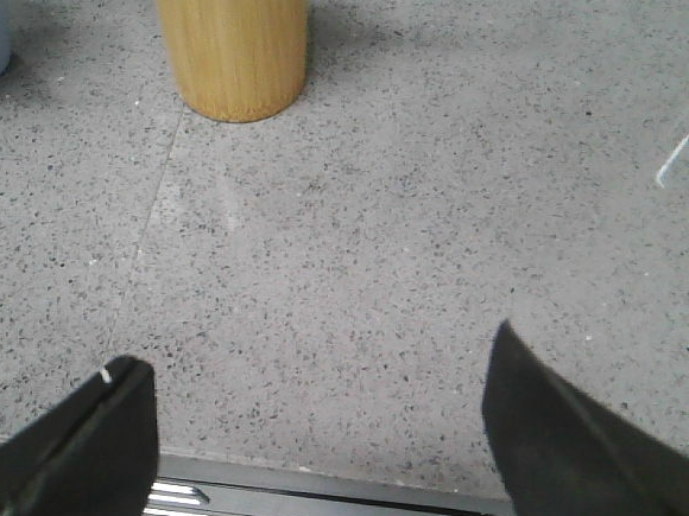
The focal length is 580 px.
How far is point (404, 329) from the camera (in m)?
0.276
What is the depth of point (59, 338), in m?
0.273
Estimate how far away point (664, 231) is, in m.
0.304
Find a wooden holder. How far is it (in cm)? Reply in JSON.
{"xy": [233, 16], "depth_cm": 27.7}
